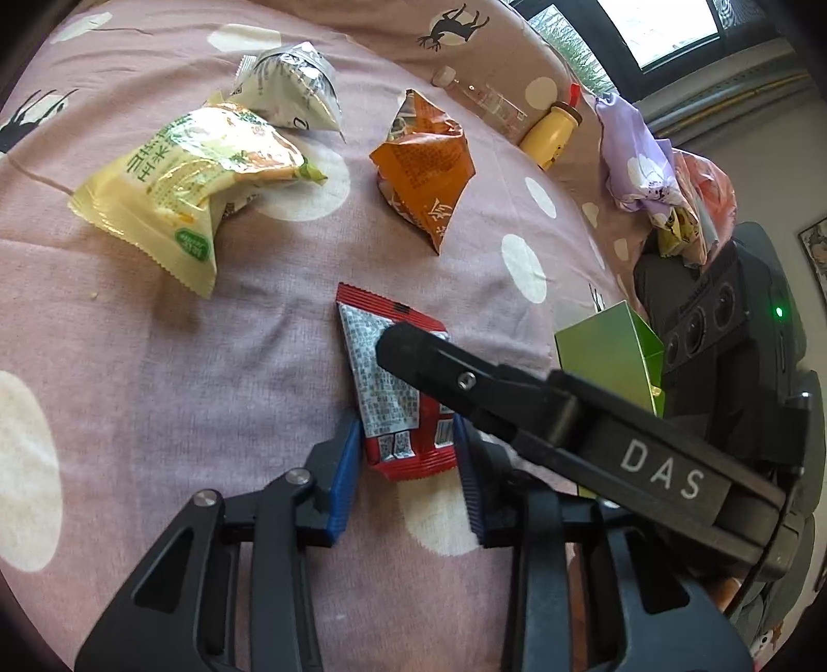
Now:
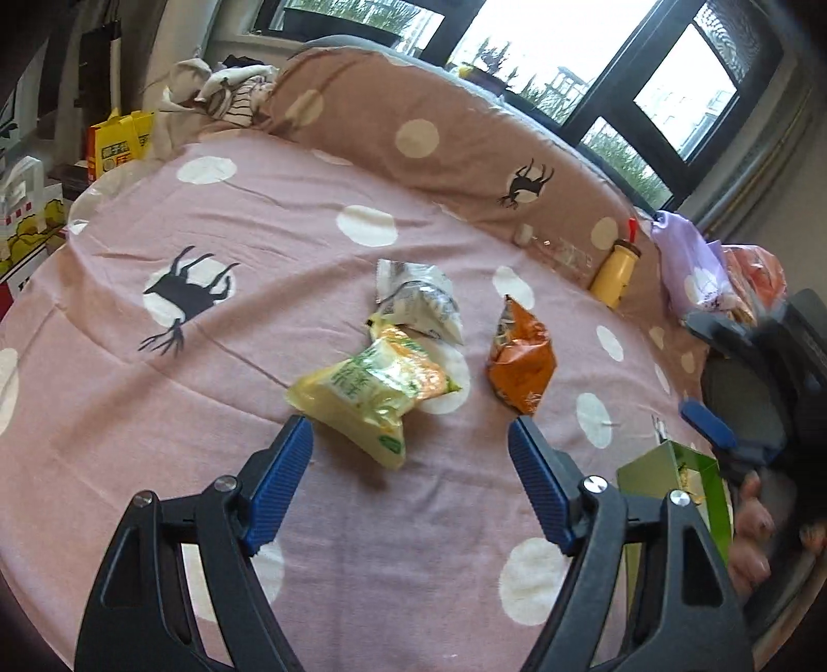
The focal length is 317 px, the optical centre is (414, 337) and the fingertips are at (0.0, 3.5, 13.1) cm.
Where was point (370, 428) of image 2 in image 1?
[164, 223]
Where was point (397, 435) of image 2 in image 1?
[201, 227]
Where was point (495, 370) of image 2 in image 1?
[384, 159]
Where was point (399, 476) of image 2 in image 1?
[221, 309]
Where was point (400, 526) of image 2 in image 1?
[217, 394]
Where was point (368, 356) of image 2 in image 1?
[178, 125]
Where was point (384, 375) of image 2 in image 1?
[194, 144]
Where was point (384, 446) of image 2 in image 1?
[183, 250]
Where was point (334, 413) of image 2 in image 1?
[123, 212]
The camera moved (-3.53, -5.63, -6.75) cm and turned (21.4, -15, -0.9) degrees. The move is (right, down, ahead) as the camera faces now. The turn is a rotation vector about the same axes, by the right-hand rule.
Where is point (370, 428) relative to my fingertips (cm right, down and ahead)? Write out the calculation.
Match in image 1: (164, 223)
Lens distortion: too large to triangulate
Depth by eye ≈ 17.1 cm
Right of the camera ≈ -2.4 cm
Down from the camera ≈ 5.1 cm
From the fingertips = (right, down, depth) - fingertips = (-2.4, 5.1, 17.1) - (0.0, 3.5, 13.1) = (-2.4, 1.6, 4.0) cm
Between the fingers? no
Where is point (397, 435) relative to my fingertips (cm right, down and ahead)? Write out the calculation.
Match in image 1: (201, 227)
Lens distortion: too large to triangulate
Depth by eye ≈ 17.1 cm
Right of the camera ≈ -1.0 cm
Down from the camera ≈ 5.5 cm
From the fingertips = (right, down, depth) - fingertips = (-1.0, 5.5, 17.1) - (0.0, 3.5, 13.1) = (-1.0, 2.0, 4.0) cm
Between the fingers? no
